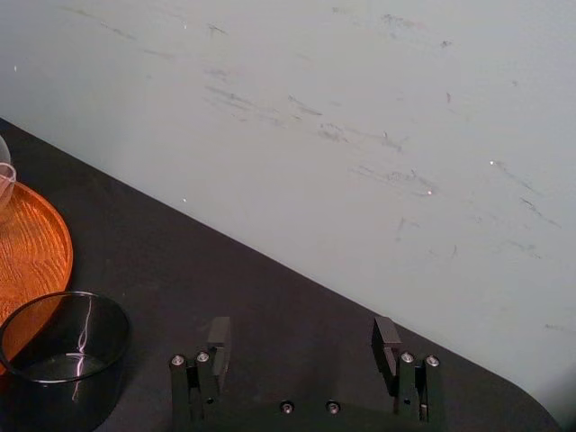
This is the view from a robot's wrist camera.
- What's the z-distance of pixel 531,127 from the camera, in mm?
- about 316 millimetres
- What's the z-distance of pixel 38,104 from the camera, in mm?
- about 481 millimetres
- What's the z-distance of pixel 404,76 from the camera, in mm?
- about 335 millimetres
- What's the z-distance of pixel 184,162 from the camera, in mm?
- about 439 millimetres
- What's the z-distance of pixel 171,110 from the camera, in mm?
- about 422 millimetres
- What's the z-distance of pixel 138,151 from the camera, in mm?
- about 455 millimetres
